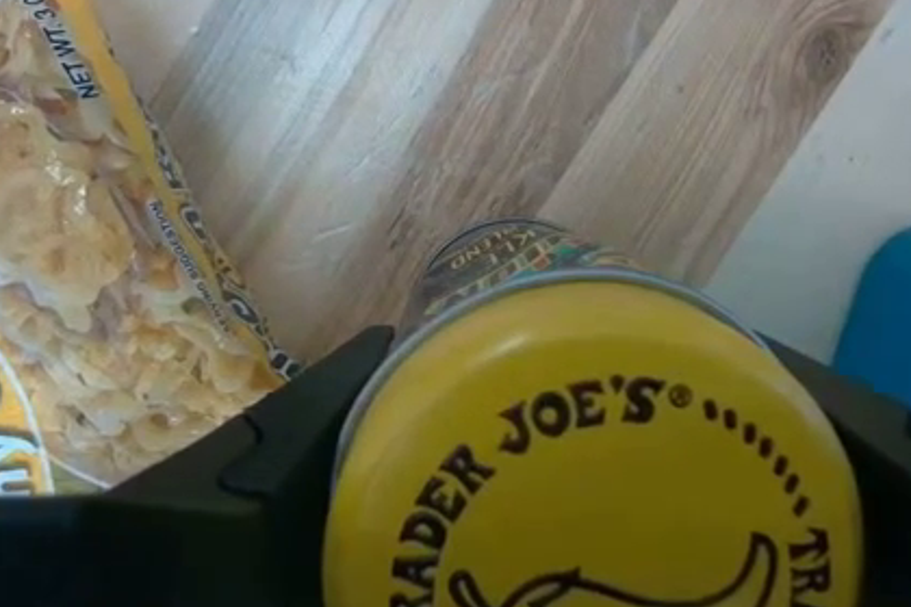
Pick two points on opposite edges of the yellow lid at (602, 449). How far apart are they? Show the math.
Physical size ≈ 4.4 cm
Edge pixels: (348, 449), (840, 449)
Apparent size = 840 - 348 = 492 px
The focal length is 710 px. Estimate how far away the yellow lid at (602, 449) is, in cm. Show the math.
Distance = focal length × physical size / apparent size = 710 × 4.4 / 492 = 6.3 cm
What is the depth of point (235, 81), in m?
0.160
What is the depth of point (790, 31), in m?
0.167
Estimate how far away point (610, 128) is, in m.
0.167
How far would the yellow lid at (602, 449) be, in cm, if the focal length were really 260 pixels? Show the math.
Distance = focal length × physical size / apparent size = 260 × 4.4 / 492 = 2.3 cm
